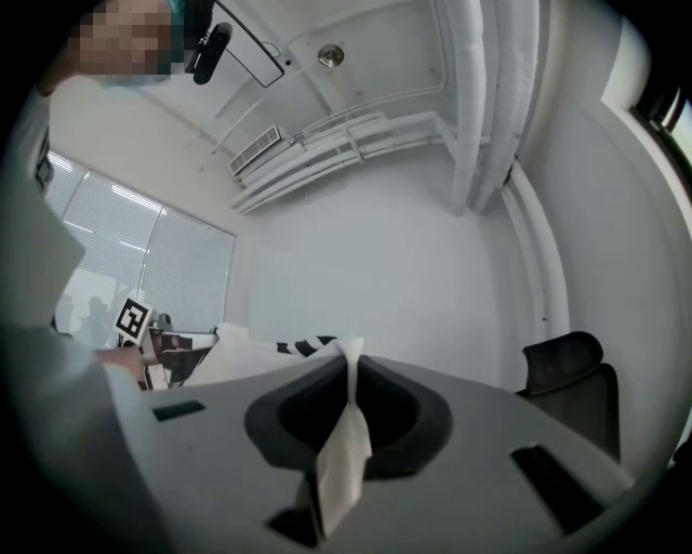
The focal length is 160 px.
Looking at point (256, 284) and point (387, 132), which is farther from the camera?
point (256, 284)

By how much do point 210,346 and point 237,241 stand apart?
8.629 feet

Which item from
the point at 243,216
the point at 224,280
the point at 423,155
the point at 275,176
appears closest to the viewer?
the point at 423,155

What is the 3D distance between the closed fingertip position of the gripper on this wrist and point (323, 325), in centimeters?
154.0

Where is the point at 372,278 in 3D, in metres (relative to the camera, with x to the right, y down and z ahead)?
(0.202, 0.037, 1.462)

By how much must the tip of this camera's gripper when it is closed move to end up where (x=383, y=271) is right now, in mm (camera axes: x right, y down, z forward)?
(303, -85, 1330)

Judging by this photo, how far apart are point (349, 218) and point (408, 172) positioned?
2.715 ft

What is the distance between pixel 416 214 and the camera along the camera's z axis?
1422 millimetres

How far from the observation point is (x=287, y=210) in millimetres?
2250

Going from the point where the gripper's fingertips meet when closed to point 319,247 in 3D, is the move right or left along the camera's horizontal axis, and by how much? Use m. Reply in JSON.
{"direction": "left", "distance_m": 0.339}

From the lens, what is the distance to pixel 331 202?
1904 millimetres

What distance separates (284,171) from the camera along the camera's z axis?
166.7 centimetres

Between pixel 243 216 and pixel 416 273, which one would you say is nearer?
pixel 416 273

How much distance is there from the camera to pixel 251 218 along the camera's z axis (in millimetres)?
2480

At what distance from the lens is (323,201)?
1.968 m

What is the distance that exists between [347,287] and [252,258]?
1733 millimetres

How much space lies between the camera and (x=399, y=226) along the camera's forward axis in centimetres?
146.6

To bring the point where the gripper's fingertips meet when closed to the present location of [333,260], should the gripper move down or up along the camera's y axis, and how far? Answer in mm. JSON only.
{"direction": "up", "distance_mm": 202}

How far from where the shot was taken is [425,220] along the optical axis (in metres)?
1.377

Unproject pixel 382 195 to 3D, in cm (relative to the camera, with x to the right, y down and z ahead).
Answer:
(34.2, -84.8, 162.6)

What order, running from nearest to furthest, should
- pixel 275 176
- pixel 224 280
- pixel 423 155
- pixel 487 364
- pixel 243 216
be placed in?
pixel 487 364, pixel 423 155, pixel 275 176, pixel 224 280, pixel 243 216

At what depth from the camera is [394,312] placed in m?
1.316

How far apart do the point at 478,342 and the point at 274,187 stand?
2.721 m

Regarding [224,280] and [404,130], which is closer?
[404,130]

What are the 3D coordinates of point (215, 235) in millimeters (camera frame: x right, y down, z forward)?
(-1946, -568, 1932)

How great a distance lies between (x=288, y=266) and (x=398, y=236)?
4.359 feet

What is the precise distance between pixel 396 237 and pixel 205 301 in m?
2.447
